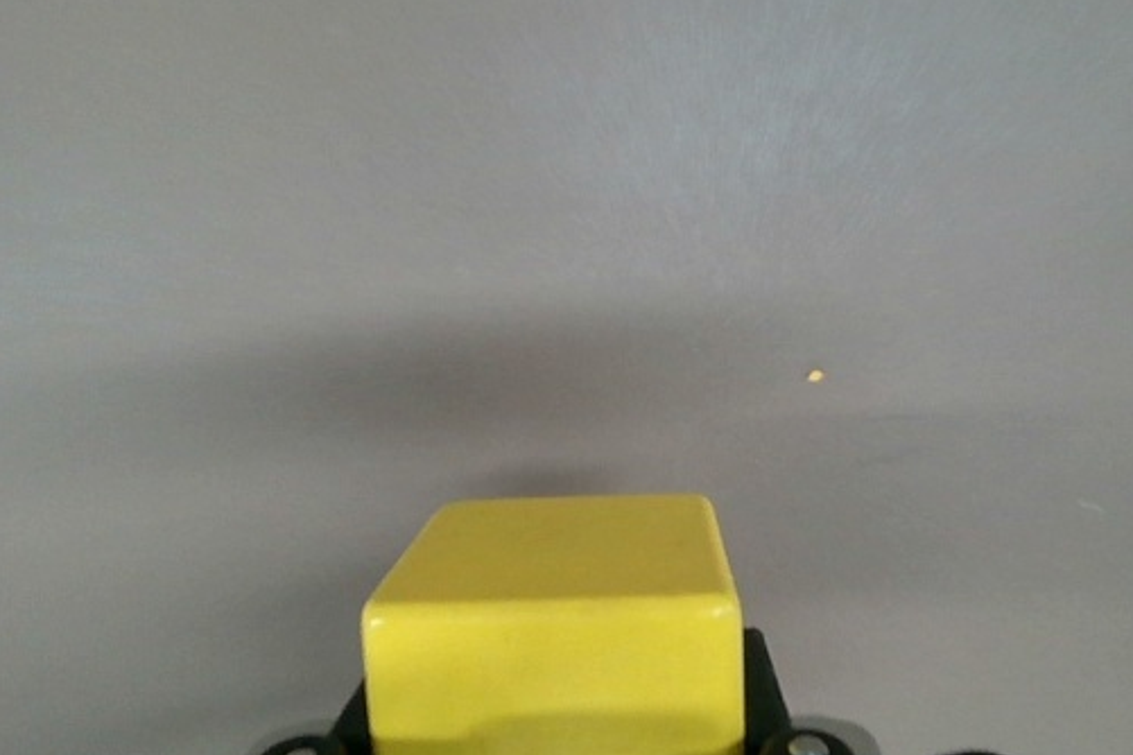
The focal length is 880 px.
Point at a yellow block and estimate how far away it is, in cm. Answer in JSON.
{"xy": [555, 654], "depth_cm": 11.3}
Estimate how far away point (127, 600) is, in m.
0.23
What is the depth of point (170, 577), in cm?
22.5
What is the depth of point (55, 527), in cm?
22.3
